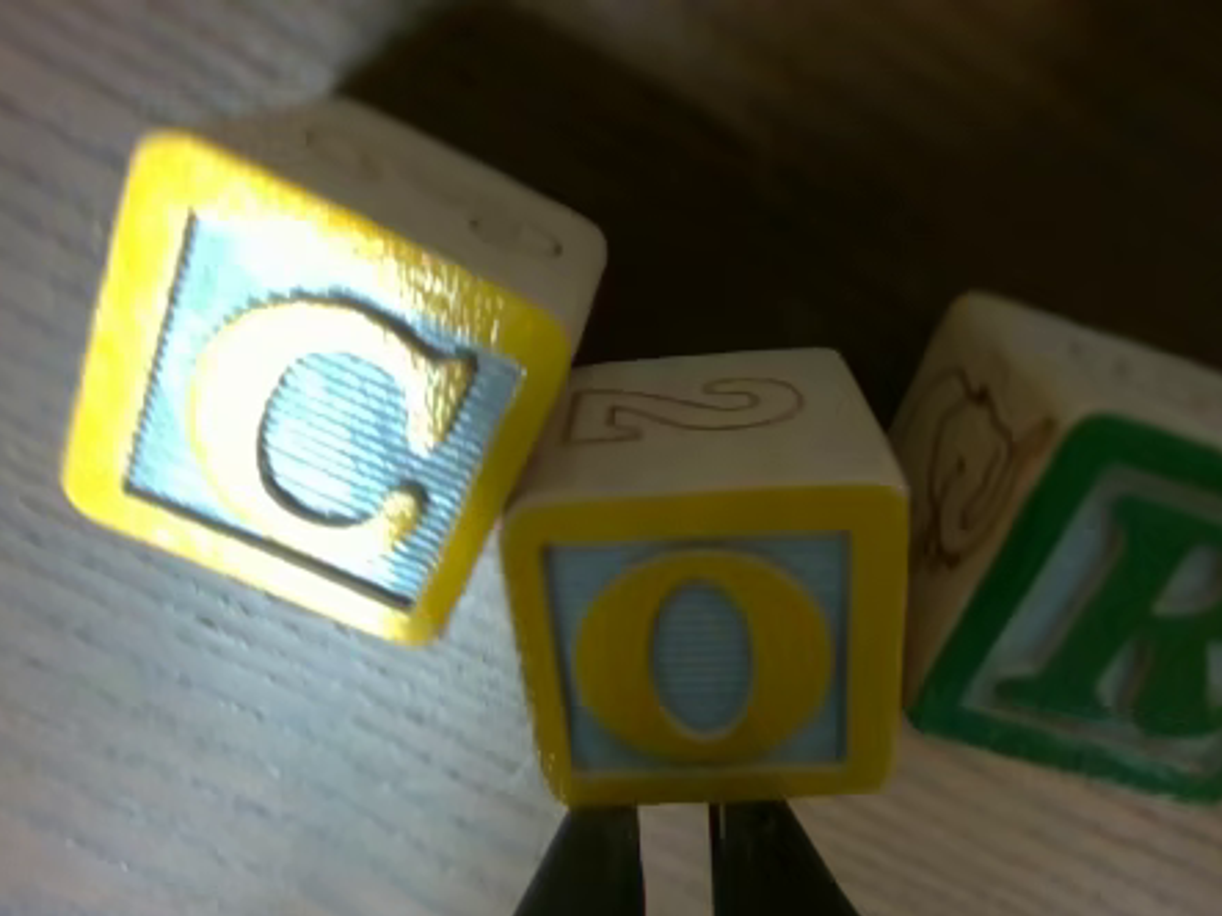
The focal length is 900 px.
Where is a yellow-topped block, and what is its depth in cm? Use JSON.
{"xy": [348, 285], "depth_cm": 5.7}
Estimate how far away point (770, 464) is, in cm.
6.5
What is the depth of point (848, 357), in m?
0.089
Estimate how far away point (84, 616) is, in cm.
10.6
